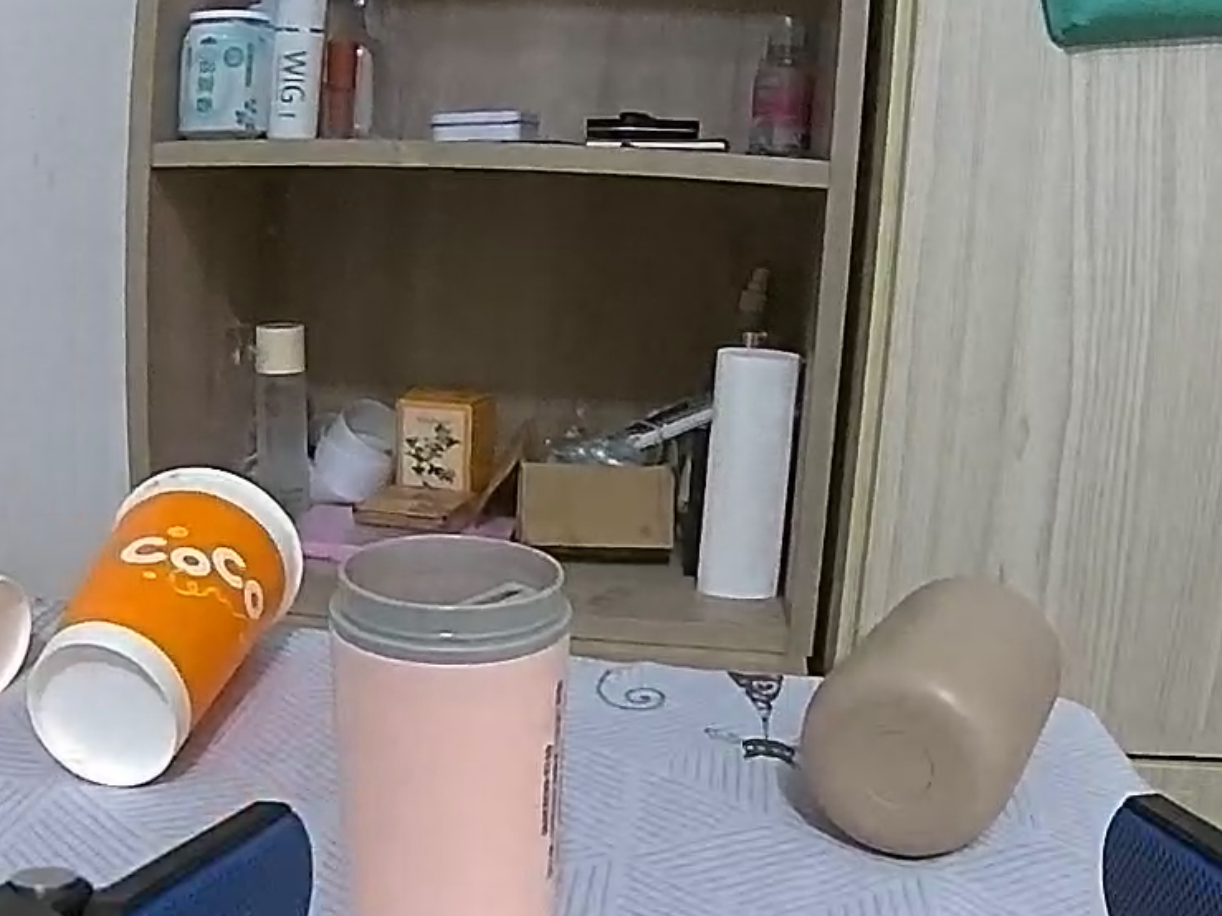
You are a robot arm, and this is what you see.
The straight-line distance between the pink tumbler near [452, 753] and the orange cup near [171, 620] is 7 in.
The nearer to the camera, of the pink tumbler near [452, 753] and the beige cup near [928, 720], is the pink tumbler.
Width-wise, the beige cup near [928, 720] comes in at 3 in.
